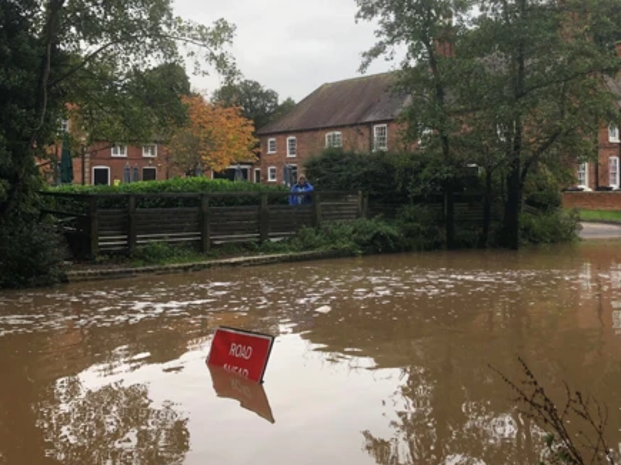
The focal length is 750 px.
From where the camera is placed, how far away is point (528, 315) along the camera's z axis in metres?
10.5

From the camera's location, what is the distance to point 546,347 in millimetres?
8388

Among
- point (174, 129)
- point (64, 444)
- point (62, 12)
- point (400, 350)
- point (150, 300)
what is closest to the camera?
point (64, 444)

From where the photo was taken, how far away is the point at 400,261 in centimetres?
1920

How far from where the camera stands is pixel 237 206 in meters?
20.3

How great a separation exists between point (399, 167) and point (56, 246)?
37.0 feet

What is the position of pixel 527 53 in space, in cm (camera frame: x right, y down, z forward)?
(608, -502, 2074)

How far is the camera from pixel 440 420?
5925 millimetres

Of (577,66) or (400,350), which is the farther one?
(577,66)

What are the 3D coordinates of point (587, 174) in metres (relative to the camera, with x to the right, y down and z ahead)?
(16.22, -3.39, 43.21)

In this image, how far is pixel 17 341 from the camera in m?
9.29

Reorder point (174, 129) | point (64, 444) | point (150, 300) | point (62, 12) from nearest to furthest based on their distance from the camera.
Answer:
point (64, 444), point (150, 300), point (62, 12), point (174, 129)

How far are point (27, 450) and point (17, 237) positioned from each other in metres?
9.90

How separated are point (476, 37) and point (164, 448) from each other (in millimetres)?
18309

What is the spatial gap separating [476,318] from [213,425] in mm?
5467

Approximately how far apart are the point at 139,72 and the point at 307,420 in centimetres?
1251

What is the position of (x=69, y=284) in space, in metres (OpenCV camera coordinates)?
(-4.76, 1.03, 14.90)

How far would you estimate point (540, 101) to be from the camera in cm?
2037

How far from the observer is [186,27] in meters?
16.7

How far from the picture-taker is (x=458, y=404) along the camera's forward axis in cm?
632

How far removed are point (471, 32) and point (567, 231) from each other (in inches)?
311

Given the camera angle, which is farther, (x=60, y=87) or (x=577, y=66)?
(x=577, y=66)

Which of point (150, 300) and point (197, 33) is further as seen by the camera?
point (197, 33)
